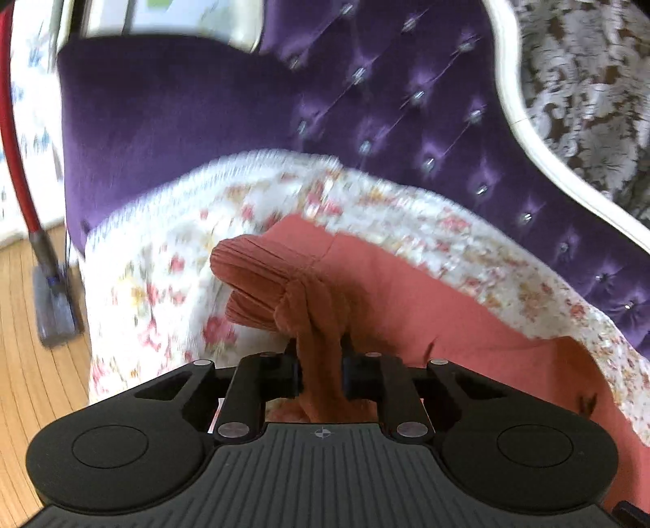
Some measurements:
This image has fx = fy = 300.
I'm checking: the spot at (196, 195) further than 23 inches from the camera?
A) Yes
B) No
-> B
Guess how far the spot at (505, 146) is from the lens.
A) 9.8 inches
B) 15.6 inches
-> B
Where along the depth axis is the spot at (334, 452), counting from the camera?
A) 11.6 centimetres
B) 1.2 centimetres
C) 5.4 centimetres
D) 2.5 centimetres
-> C
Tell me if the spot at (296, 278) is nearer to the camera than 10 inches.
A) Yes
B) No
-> A
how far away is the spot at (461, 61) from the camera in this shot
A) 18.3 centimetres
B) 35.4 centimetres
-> B
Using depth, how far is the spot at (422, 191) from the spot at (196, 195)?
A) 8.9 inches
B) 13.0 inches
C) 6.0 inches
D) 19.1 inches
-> B
